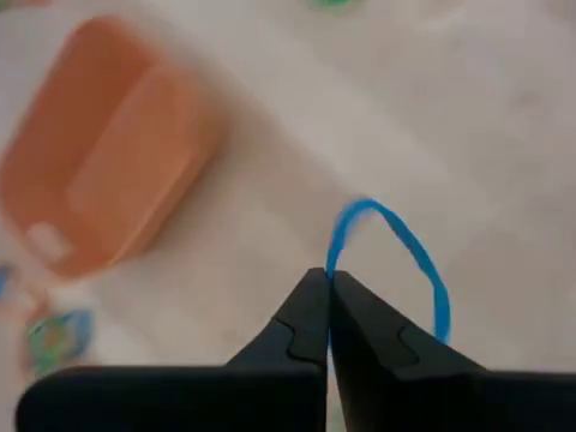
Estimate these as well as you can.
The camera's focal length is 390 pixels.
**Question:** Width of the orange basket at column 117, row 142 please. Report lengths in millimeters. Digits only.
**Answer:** 110

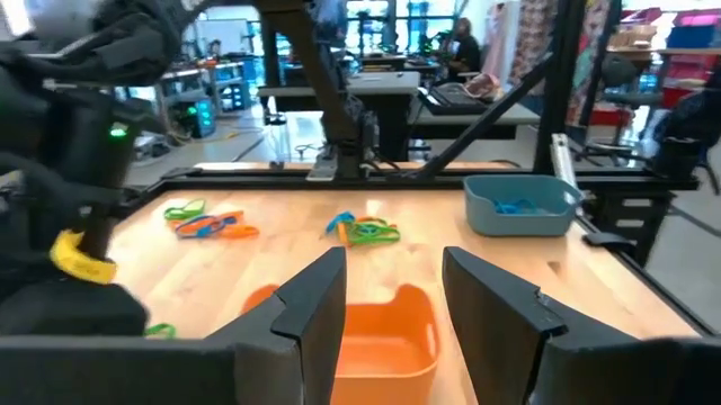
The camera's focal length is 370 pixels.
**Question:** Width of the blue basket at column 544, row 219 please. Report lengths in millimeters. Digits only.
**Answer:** 149

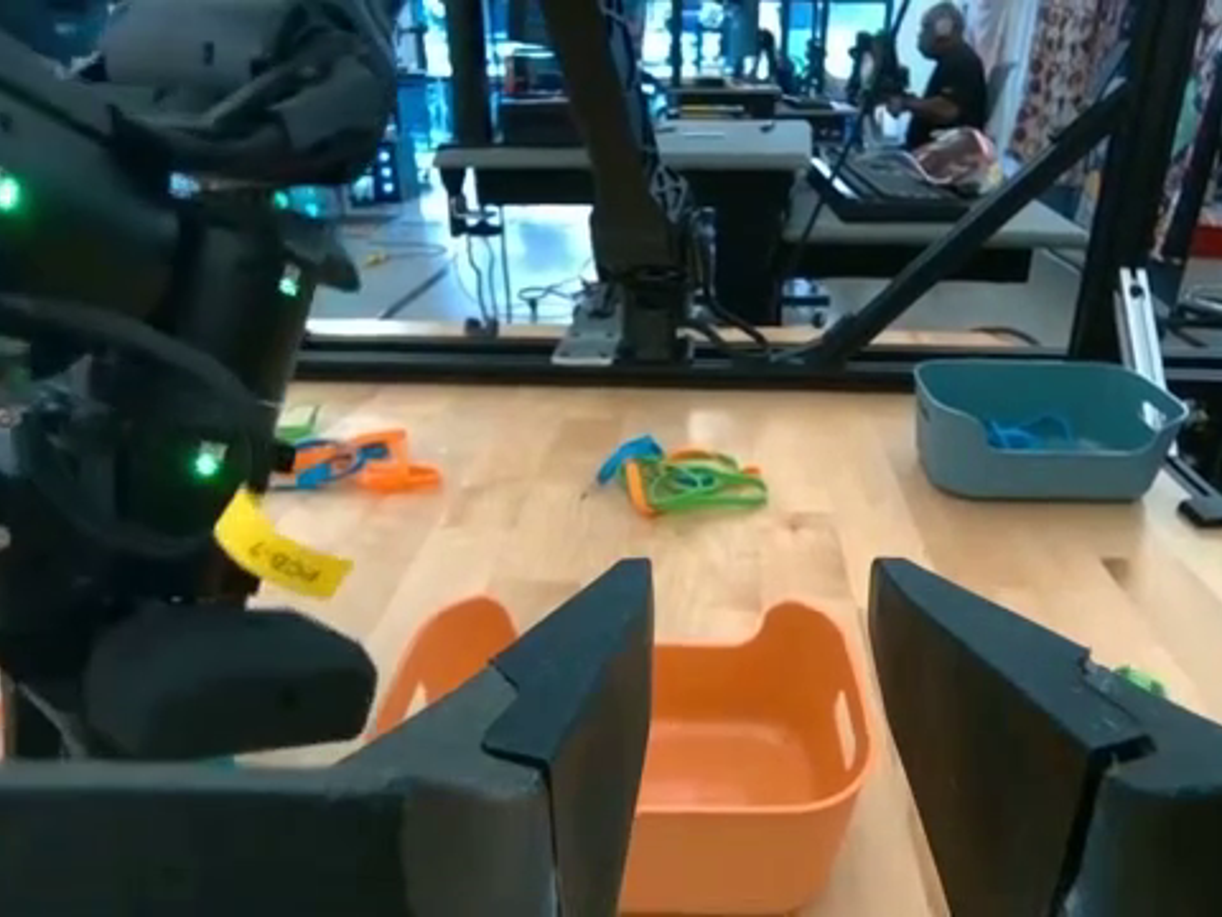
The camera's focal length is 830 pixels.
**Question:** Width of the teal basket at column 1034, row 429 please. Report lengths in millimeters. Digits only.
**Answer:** 151

